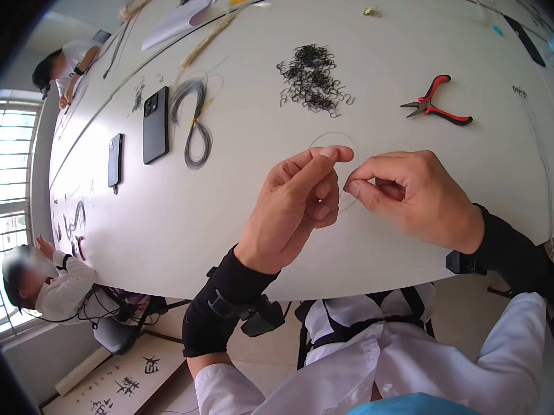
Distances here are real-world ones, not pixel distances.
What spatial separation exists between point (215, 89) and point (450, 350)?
93.0cm

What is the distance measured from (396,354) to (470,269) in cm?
15.8

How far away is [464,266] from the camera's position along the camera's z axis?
174 millimetres

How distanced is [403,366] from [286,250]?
226 millimetres

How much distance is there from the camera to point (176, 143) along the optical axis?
357 millimetres

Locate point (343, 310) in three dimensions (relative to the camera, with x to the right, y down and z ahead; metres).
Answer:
(0.145, 0.230, 0.416)

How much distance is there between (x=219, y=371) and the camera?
21.4 centimetres

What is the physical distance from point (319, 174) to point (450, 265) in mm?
211

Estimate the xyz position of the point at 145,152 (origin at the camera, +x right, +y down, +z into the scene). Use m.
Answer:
(-0.275, -0.116, 0.372)

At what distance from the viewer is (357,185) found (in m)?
0.186

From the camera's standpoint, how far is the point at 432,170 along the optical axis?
131 mm

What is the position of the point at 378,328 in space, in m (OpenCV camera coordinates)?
(0.186, 0.227, 0.315)

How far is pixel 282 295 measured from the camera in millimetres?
307

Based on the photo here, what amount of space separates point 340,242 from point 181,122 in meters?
0.350

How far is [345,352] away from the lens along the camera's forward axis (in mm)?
263

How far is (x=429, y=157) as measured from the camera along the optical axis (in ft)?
0.449

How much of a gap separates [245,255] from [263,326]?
0.096 metres

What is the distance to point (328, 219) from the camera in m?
0.212
